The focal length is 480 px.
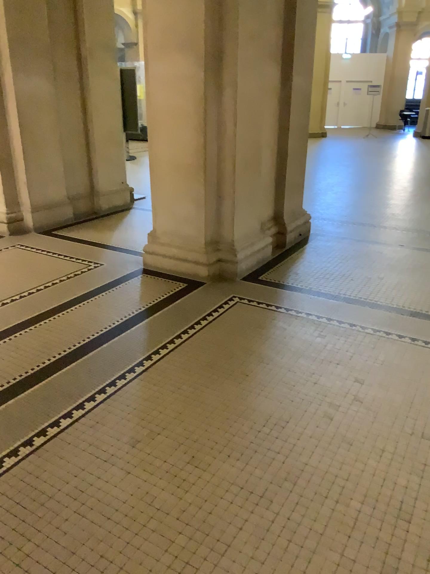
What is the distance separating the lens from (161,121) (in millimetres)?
3924

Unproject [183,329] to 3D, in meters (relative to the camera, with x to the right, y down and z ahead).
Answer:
(-0.21, 0.33, 3.22)

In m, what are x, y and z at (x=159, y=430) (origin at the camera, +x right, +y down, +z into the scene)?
(-0.26, 0.71, 2.26)

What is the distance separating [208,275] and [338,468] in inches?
90.3

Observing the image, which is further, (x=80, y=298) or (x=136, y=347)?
(x=80, y=298)

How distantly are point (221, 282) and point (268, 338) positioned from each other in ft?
3.34

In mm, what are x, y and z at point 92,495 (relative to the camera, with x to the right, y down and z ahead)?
(-485, 850, 1885)

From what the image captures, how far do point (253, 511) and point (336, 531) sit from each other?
12.2 inches

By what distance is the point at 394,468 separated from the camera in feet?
6.68

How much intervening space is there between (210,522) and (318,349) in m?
1.46

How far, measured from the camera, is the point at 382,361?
2850mm

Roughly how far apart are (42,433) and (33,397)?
0.31m

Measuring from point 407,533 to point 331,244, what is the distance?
3.51 meters

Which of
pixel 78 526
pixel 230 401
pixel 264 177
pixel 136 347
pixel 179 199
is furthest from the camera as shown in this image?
pixel 264 177

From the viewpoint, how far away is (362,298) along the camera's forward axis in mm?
3732

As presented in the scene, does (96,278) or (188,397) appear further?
(96,278)

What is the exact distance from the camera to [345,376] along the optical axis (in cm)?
269

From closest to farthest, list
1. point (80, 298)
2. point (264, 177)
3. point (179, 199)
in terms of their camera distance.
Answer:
point (80, 298) → point (179, 199) → point (264, 177)

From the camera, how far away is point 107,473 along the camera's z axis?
6.56 ft

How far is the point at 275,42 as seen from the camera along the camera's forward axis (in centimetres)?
401

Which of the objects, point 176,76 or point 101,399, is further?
point 176,76

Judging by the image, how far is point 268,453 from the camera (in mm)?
2125

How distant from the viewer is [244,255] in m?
4.29
